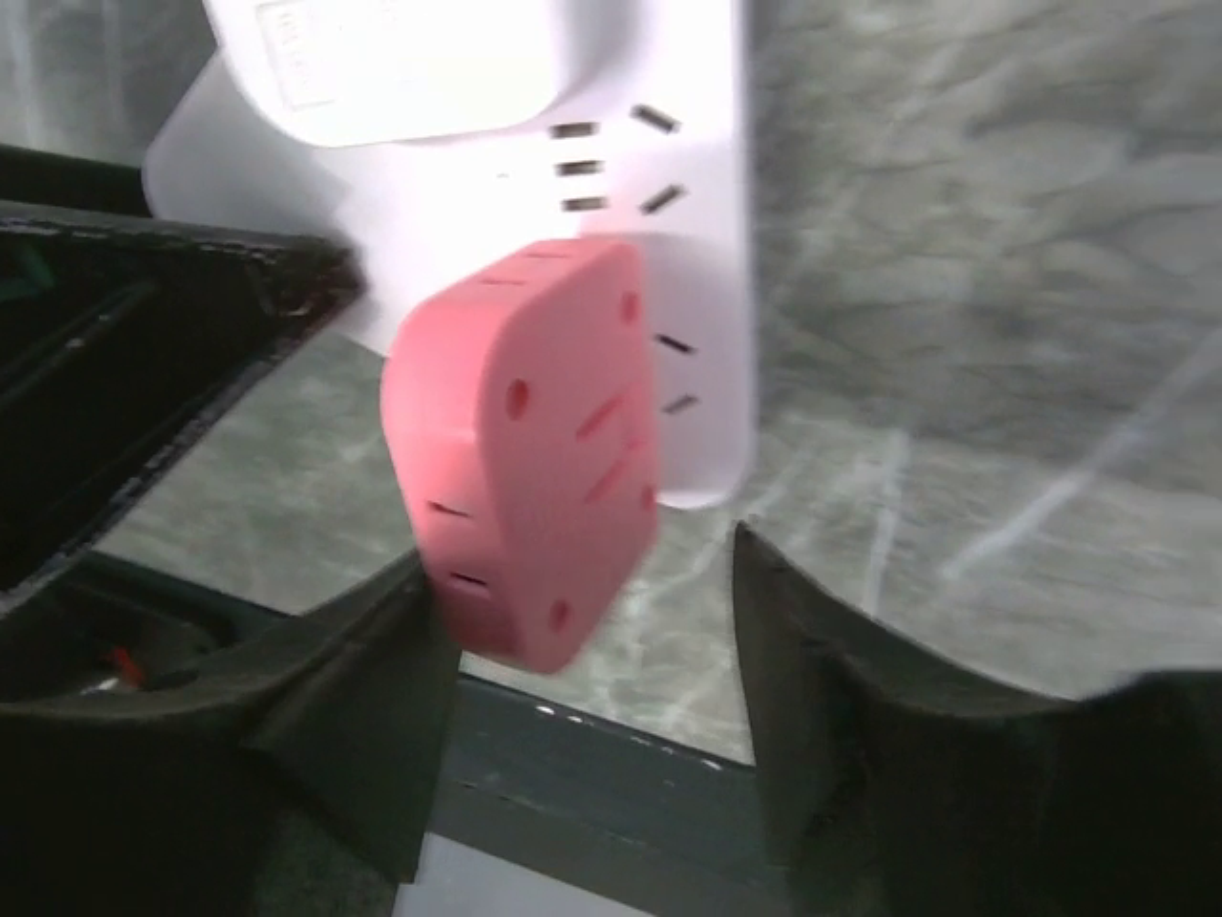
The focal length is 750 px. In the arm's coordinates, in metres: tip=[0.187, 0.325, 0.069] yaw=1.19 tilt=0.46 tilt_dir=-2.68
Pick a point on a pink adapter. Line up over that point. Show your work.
Pink adapter: pixel (520, 425)
Spot straight below the gripper: (598, 547)
Gap right in the image ≈ 0.000 m
Gap up in the image ≈ 0.043 m
Image right, in the arm's axes = (cos(yaw), sin(yaw)) = (cos(1.19), sin(1.19)) = (0.372, 0.928)
Image up, in the arm's axes = (-sin(yaw), cos(yaw)) = (-0.928, 0.372)
Move = gap right × image right + gap up × image up = 0.000 × (0.372, 0.928) + 0.043 × (-0.928, 0.372) = (-0.040, 0.016) m
New position = tip + move = (0.187, 0.325) + (-0.040, 0.016) = (0.147, 0.341) m
Distance to move = √((-0.040)² + 0.016²) = 0.043 m
Lined up before moving (within 0.02 m)? 0.043 ≥ 0.02, so no
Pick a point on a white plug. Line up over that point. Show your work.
White plug: pixel (340, 71)
Spot straight below the gripper: (598, 547)
Gap right in the image ≈ -0.037 m
Gap up in the image ≈ 0.084 m
Image right, in the arm's axes = (cos(yaw), sin(yaw)) = (cos(1.19), sin(1.19)) = (0.372, 0.928)
Image up, in the arm's axes = (-sin(yaw), cos(yaw)) = (-0.928, 0.372)
Move = gap right × image right + gap up × image up = -0.037 × (0.372, 0.928) + 0.084 × (-0.928, 0.372) = (-0.092, -0.003) m
New position = tip + move = (0.187, 0.325) + (-0.092, -0.003) = (0.095, 0.322) m
Distance to move = √((-0.092)² + (-0.003)²) = 0.092 m
Lined up before moving (within 0.02 m)? 0.092 ≥ 0.02, so no
